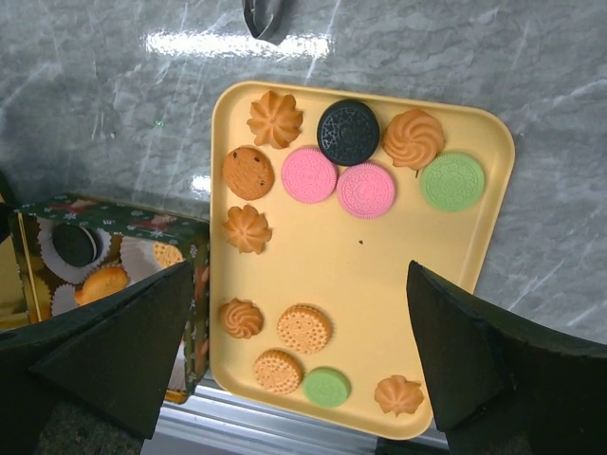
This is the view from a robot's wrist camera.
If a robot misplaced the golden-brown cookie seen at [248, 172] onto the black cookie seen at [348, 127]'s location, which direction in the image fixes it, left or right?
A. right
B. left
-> B
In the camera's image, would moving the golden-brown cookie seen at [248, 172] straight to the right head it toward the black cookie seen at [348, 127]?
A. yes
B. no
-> A
